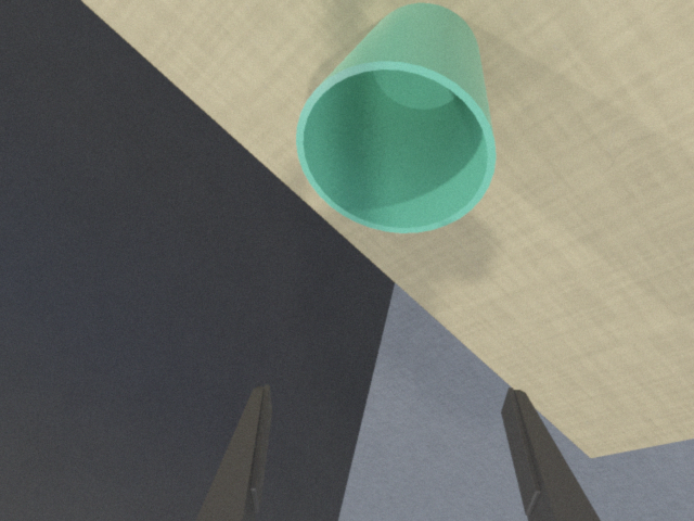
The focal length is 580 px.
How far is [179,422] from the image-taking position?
59.7 centimetres

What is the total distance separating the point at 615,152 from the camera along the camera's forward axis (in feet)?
0.955

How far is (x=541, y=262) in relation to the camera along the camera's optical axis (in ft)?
1.154

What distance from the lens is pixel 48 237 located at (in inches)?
22.80

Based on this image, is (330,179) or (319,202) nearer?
(330,179)

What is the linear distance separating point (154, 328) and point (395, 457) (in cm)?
138.0

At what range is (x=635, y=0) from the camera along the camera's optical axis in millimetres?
242

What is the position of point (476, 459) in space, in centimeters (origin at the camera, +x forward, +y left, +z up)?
(172.7, -38.6, -59.3)

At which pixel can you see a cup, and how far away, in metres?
(402,125), 0.287 metres

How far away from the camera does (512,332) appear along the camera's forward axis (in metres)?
0.402

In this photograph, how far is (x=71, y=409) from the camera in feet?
1.736

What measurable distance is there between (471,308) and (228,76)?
8.46 inches

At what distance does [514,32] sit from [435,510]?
6.703 ft

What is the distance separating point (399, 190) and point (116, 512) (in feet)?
1.420

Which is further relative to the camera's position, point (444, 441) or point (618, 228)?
point (444, 441)

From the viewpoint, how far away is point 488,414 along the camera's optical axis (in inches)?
60.89

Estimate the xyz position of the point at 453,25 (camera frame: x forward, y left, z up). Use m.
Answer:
(0.246, -0.045, 0.100)

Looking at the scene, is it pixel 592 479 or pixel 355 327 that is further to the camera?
pixel 592 479
